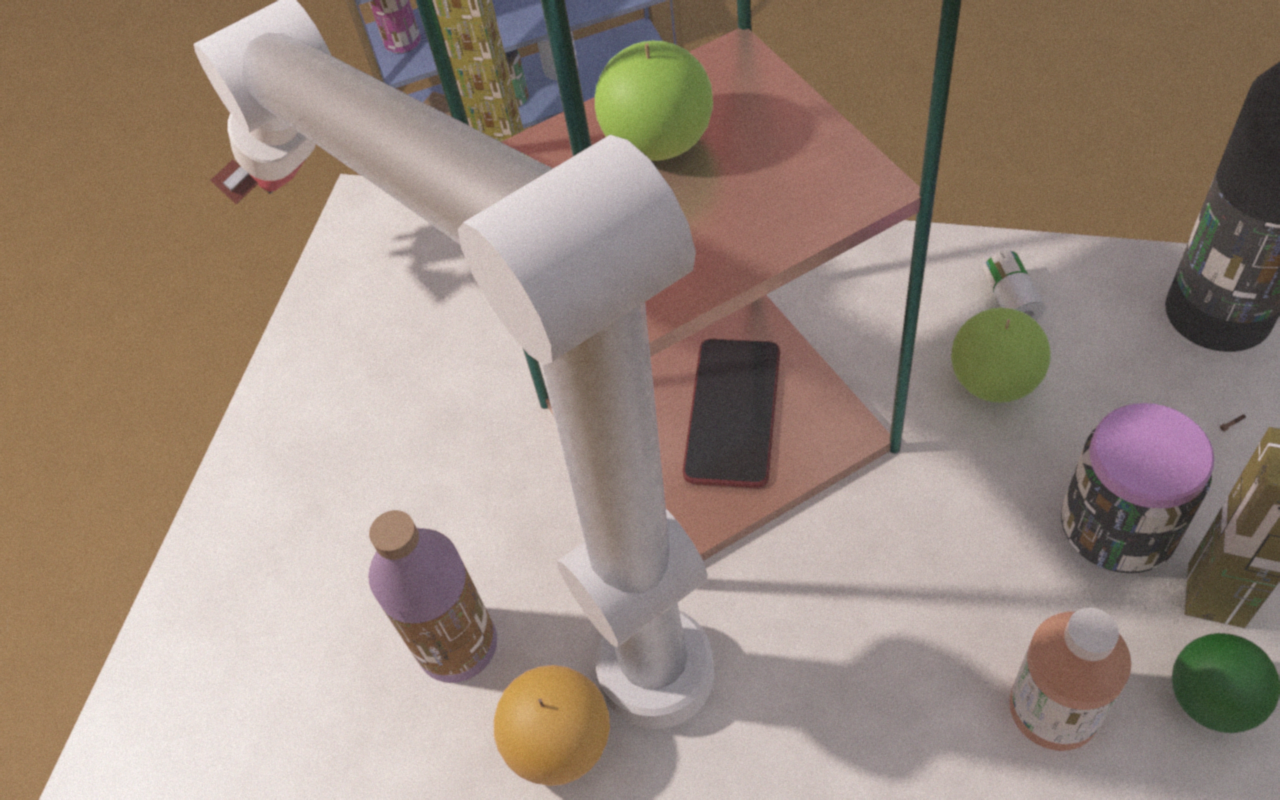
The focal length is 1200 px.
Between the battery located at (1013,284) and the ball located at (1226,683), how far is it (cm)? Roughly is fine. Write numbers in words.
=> Thirty-eight centimetres
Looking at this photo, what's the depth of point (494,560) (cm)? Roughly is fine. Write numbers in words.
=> Ninety-seven centimetres
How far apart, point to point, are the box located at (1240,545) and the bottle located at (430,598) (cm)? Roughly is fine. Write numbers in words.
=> Fifty-four centimetres
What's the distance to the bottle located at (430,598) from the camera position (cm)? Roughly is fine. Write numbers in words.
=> Eighty-one centimetres
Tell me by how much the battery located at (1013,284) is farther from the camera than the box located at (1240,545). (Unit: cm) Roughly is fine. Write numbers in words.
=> Twenty-four centimetres
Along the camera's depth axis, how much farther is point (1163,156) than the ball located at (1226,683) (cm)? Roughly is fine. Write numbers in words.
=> One hundred twenty-four centimetres
